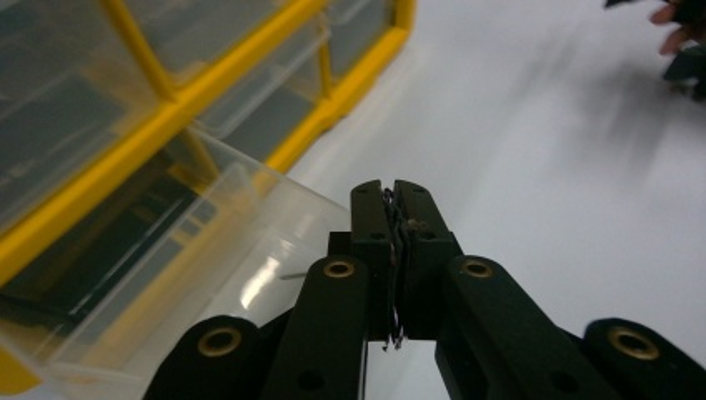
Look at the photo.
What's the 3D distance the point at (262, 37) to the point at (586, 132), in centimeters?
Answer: 28.5
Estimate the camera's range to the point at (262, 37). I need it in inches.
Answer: 8.1
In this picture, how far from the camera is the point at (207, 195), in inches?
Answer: 6.9
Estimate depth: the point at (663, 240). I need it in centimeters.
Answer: 26.6
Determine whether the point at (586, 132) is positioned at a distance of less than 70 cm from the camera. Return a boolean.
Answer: True
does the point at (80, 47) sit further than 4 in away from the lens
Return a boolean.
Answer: True
